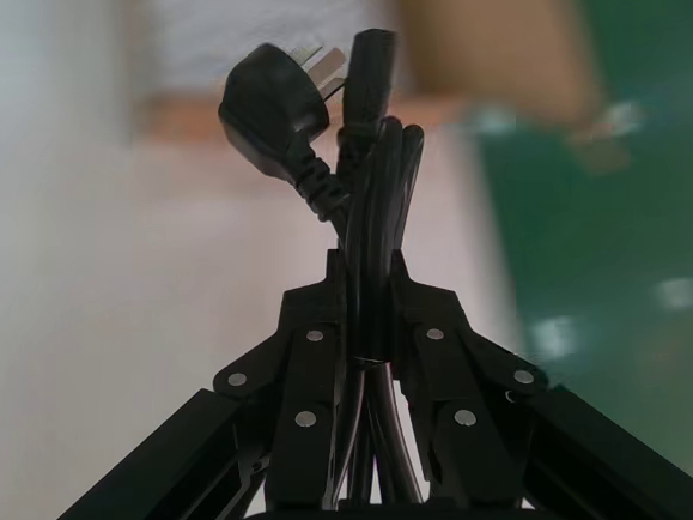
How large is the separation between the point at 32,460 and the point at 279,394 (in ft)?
0.60

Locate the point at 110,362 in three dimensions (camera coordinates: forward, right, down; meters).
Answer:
(0.242, -0.111, 0.048)

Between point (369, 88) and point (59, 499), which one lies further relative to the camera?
point (59, 499)

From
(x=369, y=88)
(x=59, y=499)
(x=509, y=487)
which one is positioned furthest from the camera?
(x=59, y=499)

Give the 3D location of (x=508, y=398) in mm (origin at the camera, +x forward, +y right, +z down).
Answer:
(95, 29, 25)

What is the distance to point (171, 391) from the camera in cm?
25.1

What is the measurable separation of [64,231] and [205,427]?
7.74 inches

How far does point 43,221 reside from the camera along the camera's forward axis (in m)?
0.24

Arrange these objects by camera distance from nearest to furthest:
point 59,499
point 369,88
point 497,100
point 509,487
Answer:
point 509,487 → point 369,88 → point 59,499 → point 497,100

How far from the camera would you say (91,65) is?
0.27 meters

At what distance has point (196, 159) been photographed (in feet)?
0.91

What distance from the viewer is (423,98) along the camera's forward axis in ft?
1.04

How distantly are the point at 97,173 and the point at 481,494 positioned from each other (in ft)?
0.80

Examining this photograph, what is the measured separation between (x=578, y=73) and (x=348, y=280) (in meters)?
0.33

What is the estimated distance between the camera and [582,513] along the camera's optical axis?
0.09 m

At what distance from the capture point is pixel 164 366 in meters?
0.25

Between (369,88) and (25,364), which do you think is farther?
(25,364)

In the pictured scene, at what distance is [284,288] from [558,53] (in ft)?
0.85

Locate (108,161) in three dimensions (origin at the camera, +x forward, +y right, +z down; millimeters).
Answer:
(260, -120, -50)

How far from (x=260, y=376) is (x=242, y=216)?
0.640 ft

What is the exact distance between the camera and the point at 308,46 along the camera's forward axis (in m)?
0.32

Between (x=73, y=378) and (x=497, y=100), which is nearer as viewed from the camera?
(x=73, y=378)

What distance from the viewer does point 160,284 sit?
0.847 ft
